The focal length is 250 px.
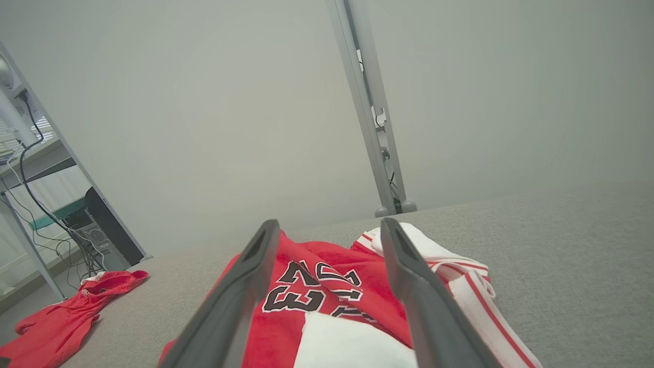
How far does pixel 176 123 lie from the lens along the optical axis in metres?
0.72

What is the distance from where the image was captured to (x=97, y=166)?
2.753 ft

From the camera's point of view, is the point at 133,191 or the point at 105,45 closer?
the point at 105,45

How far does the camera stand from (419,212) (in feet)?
1.35

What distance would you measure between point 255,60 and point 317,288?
1.804 feet

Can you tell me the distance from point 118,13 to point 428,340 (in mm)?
911

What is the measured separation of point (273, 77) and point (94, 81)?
553mm

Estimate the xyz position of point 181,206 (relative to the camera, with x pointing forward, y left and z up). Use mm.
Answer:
(842, 481, -80)

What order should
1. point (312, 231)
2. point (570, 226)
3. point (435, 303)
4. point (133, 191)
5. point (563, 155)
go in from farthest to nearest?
point (133, 191) > point (563, 155) > point (312, 231) > point (570, 226) > point (435, 303)

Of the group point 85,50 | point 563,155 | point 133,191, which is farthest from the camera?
point 133,191

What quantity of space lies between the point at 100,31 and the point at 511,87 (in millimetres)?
1018

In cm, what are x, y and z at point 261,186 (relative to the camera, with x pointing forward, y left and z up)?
(75.2, 19.0, -1.2)

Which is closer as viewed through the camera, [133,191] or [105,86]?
[105,86]

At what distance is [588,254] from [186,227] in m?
0.98

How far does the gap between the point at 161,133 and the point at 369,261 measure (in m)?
0.74

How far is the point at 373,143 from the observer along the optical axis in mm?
643

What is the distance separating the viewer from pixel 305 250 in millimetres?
336

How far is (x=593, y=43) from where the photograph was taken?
0.46 meters

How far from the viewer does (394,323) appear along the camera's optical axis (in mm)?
204

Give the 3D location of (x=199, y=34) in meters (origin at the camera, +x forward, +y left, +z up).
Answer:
(0.607, 0.306, 0.360)

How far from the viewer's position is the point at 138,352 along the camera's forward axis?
29.2cm

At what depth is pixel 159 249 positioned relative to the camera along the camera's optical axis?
950 millimetres

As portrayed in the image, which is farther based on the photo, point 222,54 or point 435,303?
point 222,54
